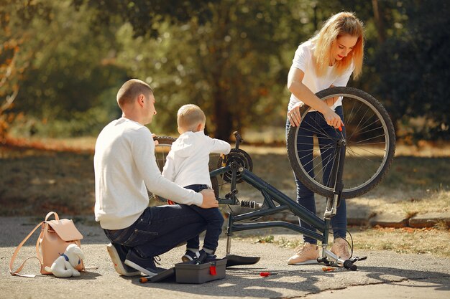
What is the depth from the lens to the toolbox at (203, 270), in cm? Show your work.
Edges: (174, 275), (226, 268)
Actual size across the line of sight ≈ 34.5 cm
Apparent size = √((226 - 174)² + (275 - 268)²) = 52 px
Focal length ≈ 1270 px
Depth = focal length × actual size / apparent size = 1270 × 34.5 / 52 = 842.6 cm
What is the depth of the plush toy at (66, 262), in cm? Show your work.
Edges: (53, 275), (81, 249)
Actual size across the line of sight ≈ 27.3 cm
Apparent size = √((81 - 53)² + (275 - 249)²) = 38 px
Depth = focal length × actual size / apparent size = 1270 × 27.3 / 38 = 912.4 cm
